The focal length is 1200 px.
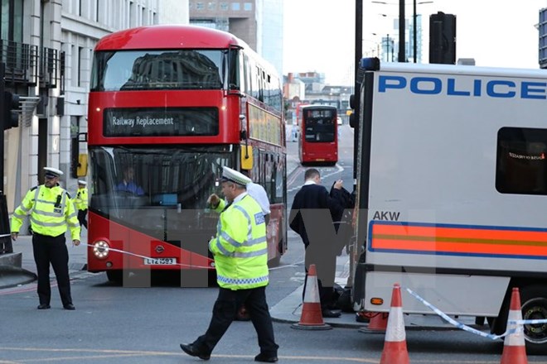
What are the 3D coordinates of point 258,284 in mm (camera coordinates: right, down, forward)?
(-137, 925, 10789)

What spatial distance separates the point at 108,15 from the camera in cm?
5141

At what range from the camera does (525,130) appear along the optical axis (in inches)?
464

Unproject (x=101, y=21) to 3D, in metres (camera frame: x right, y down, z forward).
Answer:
(-7.15, -6.66, 50.00)

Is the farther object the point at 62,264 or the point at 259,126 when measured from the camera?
the point at 259,126

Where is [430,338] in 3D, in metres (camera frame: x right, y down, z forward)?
(1.74, 1.74, 13.34)

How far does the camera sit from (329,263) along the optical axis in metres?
14.4

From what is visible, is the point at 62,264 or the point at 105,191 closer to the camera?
the point at 62,264

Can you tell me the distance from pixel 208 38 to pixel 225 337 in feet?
25.6

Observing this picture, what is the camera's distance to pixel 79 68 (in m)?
47.0

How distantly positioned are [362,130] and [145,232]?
26.2ft

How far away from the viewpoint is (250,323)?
14.2m

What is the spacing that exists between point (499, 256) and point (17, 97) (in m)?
9.68

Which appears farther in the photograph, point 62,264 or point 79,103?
point 79,103

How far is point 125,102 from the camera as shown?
62.4 feet

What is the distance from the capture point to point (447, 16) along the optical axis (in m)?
16.2

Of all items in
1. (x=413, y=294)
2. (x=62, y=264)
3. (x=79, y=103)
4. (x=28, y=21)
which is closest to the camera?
(x=413, y=294)

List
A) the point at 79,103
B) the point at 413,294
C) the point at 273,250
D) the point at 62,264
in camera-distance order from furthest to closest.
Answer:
the point at 79,103 > the point at 273,250 > the point at 62,264 > the point at 413,294

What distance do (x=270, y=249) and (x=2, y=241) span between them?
17.8 ft

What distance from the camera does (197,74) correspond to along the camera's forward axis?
63.0 feet

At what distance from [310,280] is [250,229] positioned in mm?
2916

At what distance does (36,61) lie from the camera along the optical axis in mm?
35812

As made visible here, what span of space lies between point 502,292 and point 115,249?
8737mm
